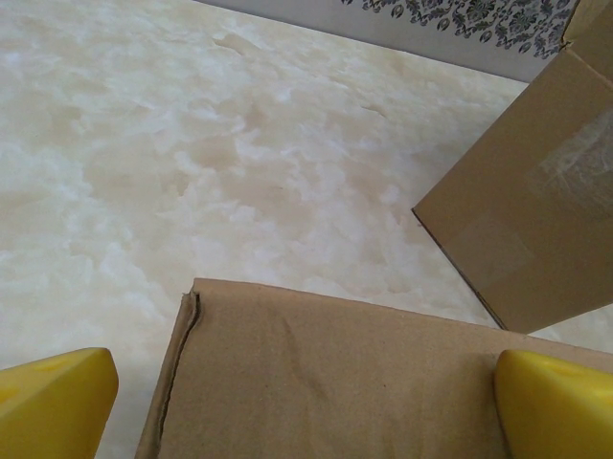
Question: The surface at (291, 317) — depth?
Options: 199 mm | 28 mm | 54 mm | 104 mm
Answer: 104 mm

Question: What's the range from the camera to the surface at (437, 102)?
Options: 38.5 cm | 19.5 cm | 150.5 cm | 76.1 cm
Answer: 38.5 cm

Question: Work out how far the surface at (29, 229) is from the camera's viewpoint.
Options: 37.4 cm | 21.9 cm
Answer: 21.9 cm

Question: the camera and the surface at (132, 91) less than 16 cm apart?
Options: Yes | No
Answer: No

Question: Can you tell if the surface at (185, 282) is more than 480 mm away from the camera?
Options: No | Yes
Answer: No

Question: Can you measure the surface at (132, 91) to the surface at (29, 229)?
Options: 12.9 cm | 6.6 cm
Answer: 12.9 cm

